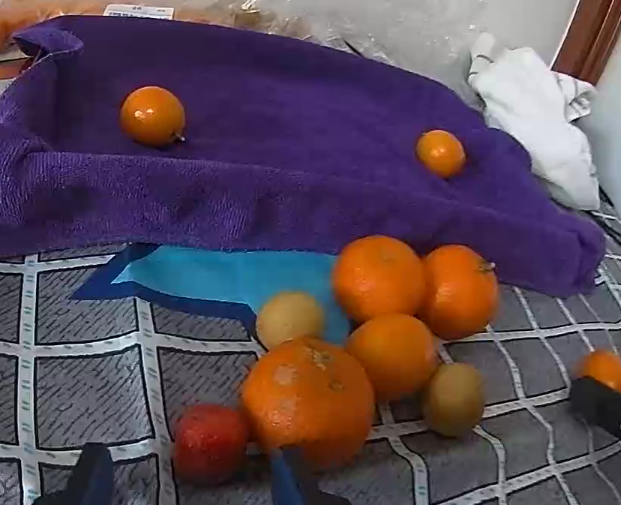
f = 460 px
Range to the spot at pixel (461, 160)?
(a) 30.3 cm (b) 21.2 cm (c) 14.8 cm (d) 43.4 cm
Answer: (a) 30.3 cm
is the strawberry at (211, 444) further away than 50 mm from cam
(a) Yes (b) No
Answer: (a) Yes
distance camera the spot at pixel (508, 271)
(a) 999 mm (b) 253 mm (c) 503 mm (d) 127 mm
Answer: (b) 253 mm
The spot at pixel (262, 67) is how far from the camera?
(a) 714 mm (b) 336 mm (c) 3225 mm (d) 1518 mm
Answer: (b) 336 mm
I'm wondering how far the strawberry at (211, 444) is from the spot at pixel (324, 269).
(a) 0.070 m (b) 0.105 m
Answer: (b) 0.105 m
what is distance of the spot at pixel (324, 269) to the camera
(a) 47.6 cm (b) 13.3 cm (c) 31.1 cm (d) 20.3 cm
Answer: (d) 20.3 cm
